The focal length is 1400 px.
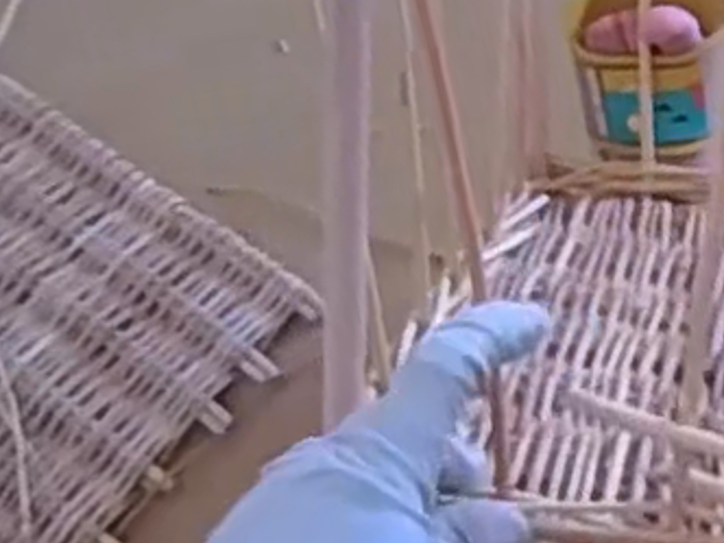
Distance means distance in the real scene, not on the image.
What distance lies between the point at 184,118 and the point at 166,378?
191 millimetres

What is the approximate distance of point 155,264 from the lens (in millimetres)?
946

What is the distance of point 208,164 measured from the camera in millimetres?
982

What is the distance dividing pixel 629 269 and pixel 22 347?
1.297ft

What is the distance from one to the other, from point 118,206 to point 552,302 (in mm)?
376

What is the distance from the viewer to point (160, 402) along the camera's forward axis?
907 mm

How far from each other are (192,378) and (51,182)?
17.4cm

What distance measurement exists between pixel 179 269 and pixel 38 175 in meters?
0.12

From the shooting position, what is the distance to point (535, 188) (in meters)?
0.79

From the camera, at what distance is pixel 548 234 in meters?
0.76

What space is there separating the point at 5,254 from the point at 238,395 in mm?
179

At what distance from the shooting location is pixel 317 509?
439 mm

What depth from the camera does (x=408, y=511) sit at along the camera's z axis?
0.44 metres

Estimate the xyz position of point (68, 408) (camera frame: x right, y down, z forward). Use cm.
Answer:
(-17.1, 8.0, 90.5)

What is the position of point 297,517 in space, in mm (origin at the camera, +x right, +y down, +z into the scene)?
(-17, 73, 440)

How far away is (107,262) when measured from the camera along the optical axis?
0.95m

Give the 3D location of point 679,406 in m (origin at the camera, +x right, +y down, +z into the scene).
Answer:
(0.139, 0.060, 0.611)

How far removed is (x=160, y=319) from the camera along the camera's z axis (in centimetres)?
93.1
